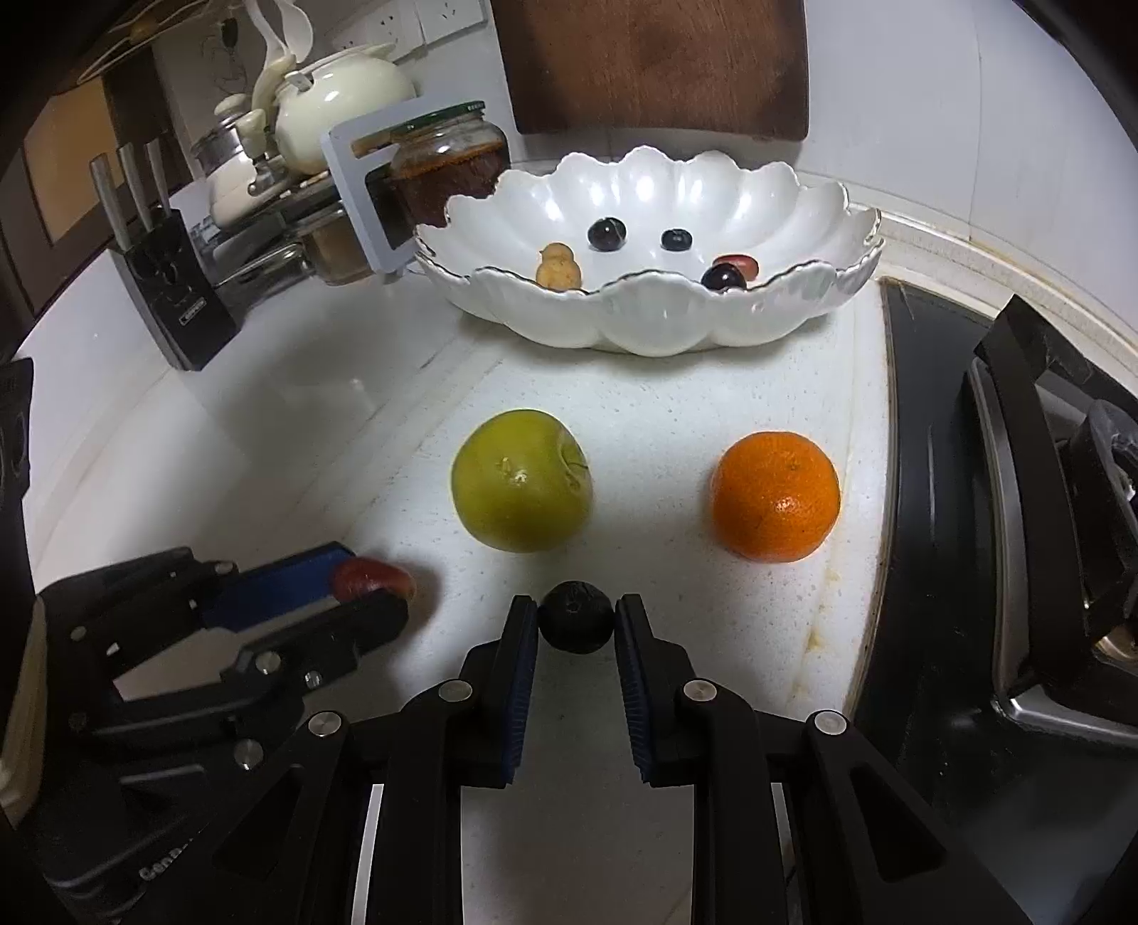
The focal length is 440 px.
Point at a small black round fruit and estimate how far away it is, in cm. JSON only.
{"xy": [575, 615], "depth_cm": 11.8}
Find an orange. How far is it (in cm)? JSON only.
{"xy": [776, 499], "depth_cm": 12.1}
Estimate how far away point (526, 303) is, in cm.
16.3
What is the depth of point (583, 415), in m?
0.20
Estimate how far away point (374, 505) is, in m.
0.19
